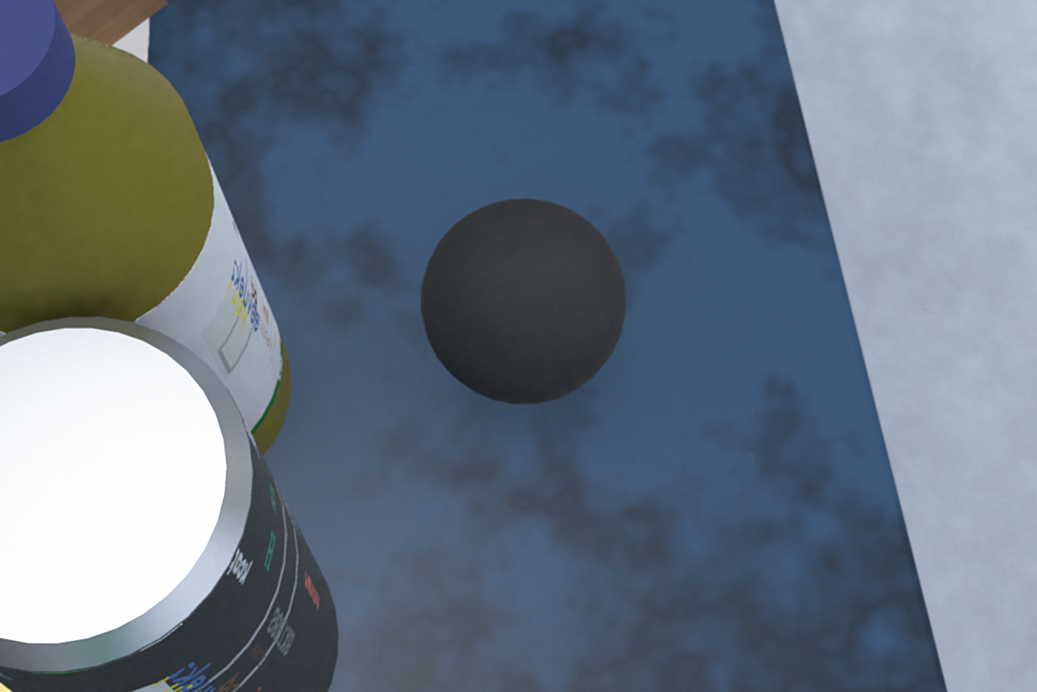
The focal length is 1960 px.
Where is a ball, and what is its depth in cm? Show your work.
Position in the image: (523, 301)
Edge pixels: (420, 301), (625, 301)
Apparent span = 625 - 420 = 205 px
Physical span ≈ 4.7 cm
Distance from the camera = focal length · physical span / apparent span = 1960 · 4.7 / 205 = 44.9 cm
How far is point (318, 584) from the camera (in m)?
0.424
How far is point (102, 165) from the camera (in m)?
0.350
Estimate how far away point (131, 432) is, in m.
0.345
